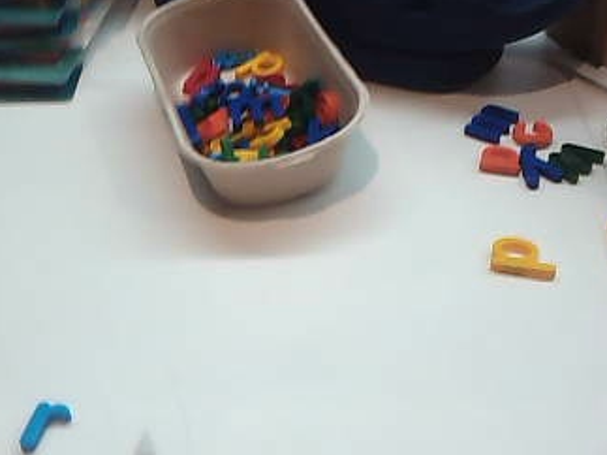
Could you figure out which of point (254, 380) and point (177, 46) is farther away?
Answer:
Point (177, 46), I'd say.
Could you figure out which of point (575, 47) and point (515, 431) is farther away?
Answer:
Point (575, 47), I'd say.
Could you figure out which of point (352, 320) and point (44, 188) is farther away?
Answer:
Point (44, 188), I'd say.
